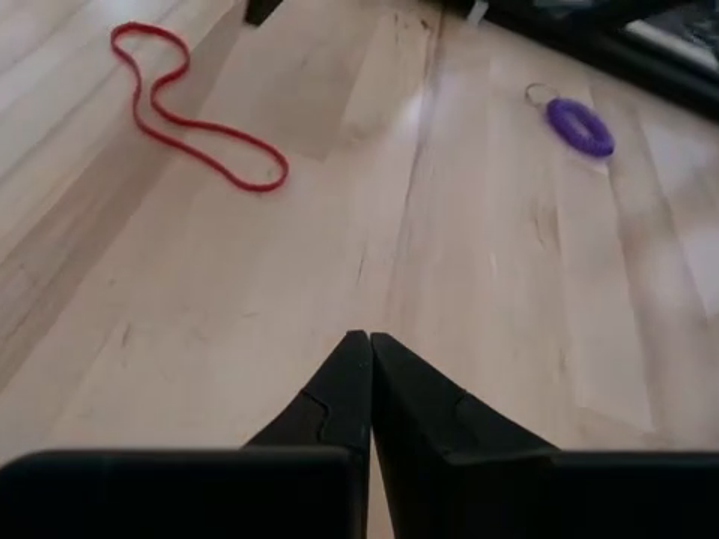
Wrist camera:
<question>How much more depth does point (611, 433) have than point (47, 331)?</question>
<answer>Roughly 5.7 centimetres</answer>
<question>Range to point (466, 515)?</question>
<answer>Roughly 5.1 centimetres</answer>
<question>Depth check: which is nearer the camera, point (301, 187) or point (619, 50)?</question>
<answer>Point (301, 187)</answer>
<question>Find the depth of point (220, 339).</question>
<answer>Roughly 17.3 centimetres</answer>
